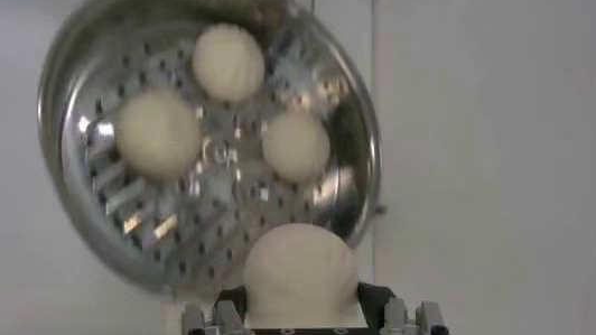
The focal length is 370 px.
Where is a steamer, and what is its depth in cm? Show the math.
Pixel: (84, 233)
Edge pixels: (42, 149), (380, 149)
Apparent size = 380 - 42 = 338 px
Physical size ≈ 28.6 cm
Distance = focal length * physical size / apparent size = 370 * 28.6 / 338 = 31.3 cm
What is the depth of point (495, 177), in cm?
46.0
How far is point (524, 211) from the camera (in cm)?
42.3
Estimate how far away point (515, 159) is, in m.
0.44
